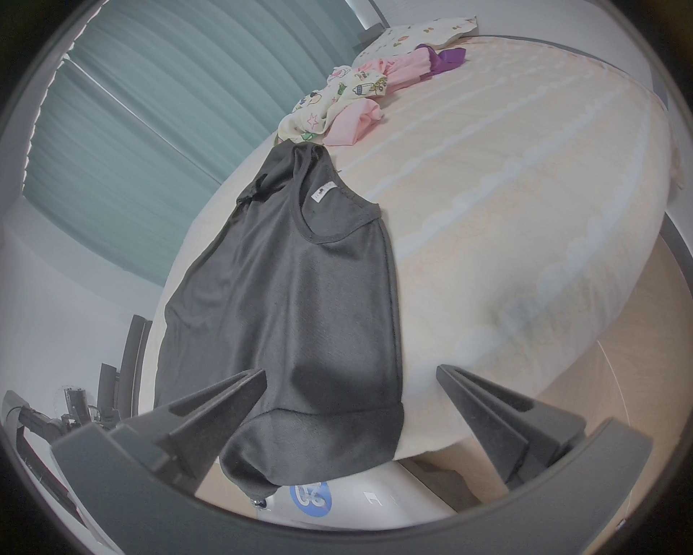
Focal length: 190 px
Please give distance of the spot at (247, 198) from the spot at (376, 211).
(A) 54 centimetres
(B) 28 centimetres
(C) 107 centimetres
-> (B) 28 centimetres
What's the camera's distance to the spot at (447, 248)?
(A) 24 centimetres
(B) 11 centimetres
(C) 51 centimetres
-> (B) 11 centimetres
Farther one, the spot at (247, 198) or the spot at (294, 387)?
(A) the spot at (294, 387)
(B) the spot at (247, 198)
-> (B) the spot at (247, 198)
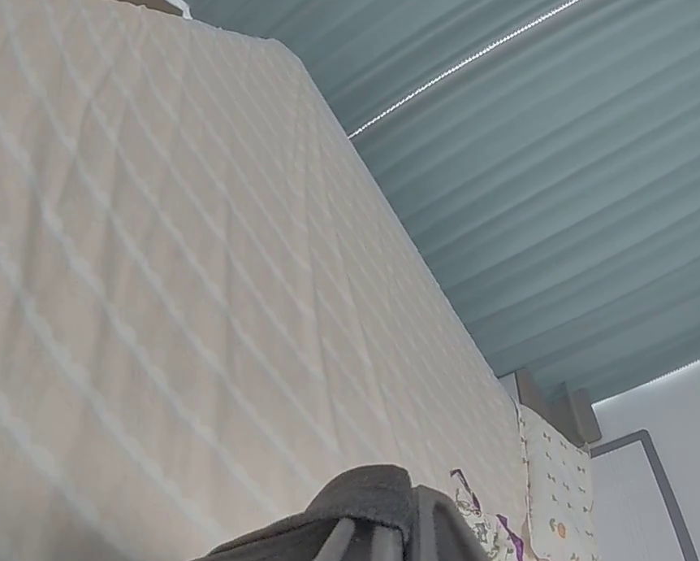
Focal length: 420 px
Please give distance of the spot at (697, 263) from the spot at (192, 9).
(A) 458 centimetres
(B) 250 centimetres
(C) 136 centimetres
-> (B) 250 centimetres
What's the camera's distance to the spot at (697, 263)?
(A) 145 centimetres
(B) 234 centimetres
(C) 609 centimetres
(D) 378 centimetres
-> (A) 145 centimetres
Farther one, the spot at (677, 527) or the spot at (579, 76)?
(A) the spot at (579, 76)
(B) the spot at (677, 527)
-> (A) the spot at (579, 76)
